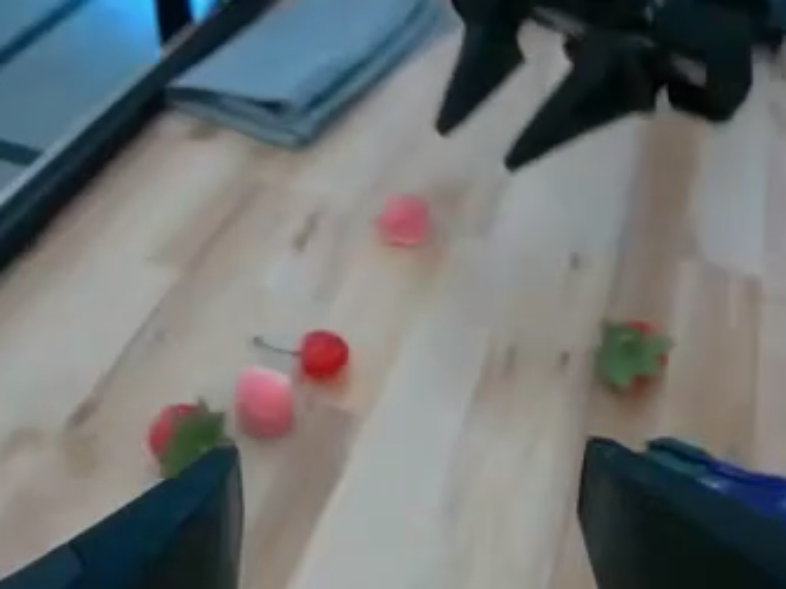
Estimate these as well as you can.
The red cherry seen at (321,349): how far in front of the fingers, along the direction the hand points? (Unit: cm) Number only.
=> 25.1
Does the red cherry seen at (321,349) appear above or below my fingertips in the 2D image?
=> above
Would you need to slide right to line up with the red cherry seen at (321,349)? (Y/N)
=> N
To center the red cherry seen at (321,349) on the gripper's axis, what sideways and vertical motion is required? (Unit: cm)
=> 1.9 left / 7.3 down
